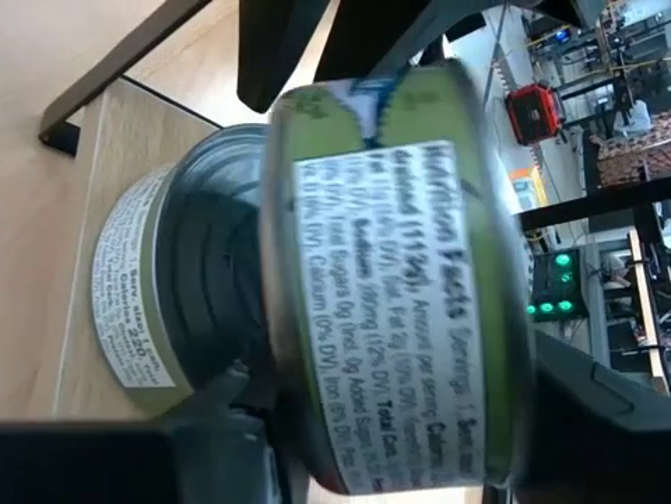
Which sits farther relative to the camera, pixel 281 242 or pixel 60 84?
pixel 60 84

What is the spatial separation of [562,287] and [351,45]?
3.351 meters

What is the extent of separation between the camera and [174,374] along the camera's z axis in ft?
0.332

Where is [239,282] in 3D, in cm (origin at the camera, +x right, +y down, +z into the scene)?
(-2.4, 0.7, 11.4)

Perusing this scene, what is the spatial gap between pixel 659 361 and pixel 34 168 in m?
3.226

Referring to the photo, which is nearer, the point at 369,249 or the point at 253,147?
the point at 369,249

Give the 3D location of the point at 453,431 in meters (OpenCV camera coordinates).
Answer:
(0.019, 0.028, 0.071)

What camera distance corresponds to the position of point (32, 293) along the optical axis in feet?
0.474

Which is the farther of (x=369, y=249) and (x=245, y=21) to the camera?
(x=245, y=21)

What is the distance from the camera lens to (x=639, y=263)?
3057 mm

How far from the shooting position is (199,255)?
0.348 feet

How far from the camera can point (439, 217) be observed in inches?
2.75

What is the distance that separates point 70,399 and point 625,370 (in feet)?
10.793

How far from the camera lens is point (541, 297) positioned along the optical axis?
3.112 m

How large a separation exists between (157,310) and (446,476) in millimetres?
65

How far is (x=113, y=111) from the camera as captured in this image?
13.1cm

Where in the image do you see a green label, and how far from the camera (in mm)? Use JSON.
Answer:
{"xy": [392, 266], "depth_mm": 69}

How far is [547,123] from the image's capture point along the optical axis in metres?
3.761
